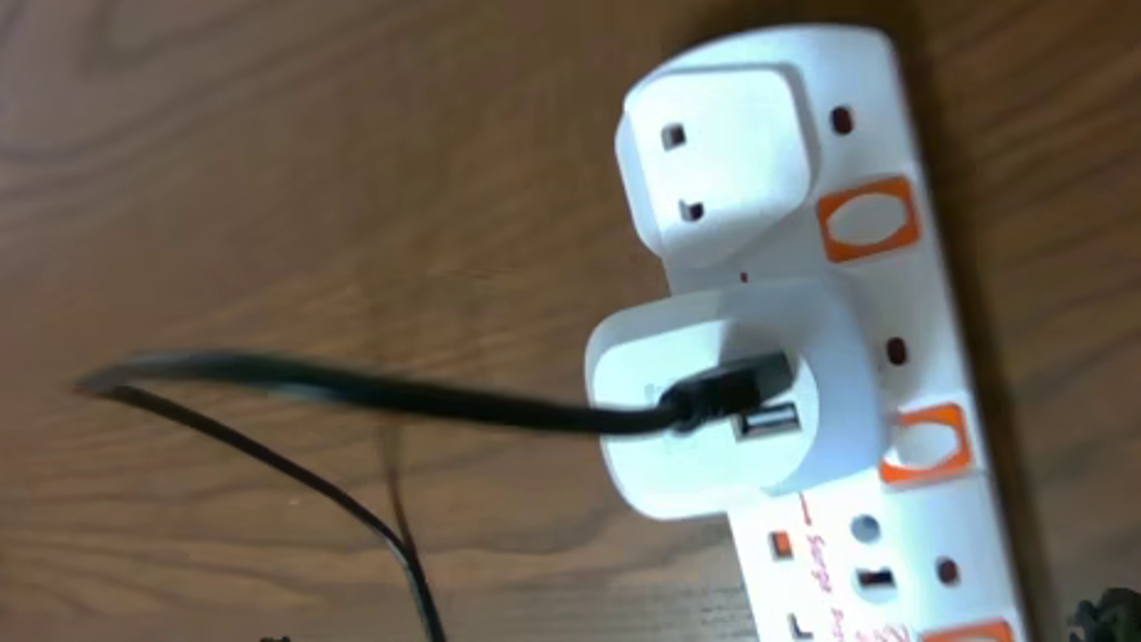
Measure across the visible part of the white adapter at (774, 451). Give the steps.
Physical size ≈ 8.4 cm
Edges: (622, 486), (974, 406)
Apparent size = √((974 − 622)² + (486 − 406)²) = 361 px
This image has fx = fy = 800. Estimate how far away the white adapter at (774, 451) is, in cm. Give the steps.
Distance from the camera = focal length × physical size ÷ apparent size = 800 × 8.4 ÷ 361 = 18.6 cm
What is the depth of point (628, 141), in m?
0.20
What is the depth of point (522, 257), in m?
0.26
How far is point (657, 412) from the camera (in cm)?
16.8
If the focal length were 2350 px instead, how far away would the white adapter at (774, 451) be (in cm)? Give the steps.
Distance from the camera = focal length × physical size ÷ apparent size = 2350 × 8.4 ÷ 361 = 54.7 cm
